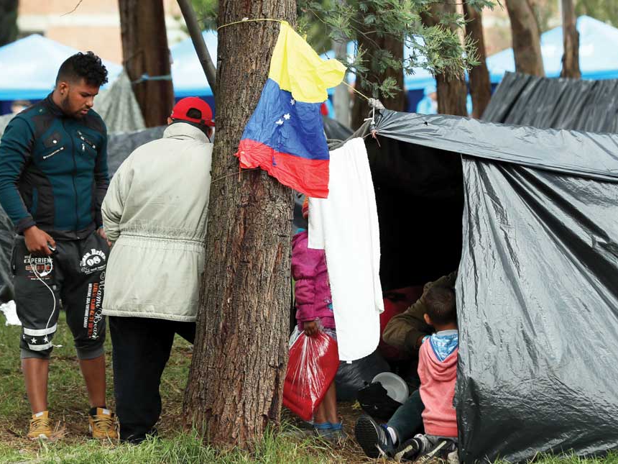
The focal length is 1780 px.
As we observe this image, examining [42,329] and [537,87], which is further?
[537,87]

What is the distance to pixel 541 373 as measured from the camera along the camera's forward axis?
776 centimetres

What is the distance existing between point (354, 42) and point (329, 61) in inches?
88.1

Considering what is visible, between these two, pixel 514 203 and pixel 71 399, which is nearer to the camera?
pixel 514 203

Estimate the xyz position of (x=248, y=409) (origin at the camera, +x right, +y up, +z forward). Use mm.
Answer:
(-256, -757, 7598)

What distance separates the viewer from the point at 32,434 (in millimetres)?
8425

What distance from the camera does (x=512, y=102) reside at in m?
19.3

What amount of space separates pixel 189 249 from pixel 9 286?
319 inches

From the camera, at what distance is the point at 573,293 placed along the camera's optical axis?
26.6 feet

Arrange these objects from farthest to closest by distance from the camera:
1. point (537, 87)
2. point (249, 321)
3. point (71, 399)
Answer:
point (537, 87) → point (71, 399) → point (249, 321)

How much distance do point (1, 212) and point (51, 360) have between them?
4869mm

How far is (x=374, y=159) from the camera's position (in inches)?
387

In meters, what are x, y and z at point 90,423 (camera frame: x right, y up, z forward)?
(-1.09, -0.95, 8.89)

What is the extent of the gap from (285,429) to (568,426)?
1443 mm

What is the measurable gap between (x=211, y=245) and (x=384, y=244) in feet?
14.3

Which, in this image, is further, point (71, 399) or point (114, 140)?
point (114, 140)

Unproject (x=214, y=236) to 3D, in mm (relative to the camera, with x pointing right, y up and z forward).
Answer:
(-408, -19, 7706)

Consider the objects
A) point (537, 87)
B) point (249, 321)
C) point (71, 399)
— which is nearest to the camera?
point (249, 321)

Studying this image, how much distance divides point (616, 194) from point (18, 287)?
9.36 feet

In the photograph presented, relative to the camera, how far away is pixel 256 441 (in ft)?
25.0

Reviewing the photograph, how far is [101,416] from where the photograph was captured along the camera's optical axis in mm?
8757

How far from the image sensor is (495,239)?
824 cm

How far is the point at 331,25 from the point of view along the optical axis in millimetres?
9577
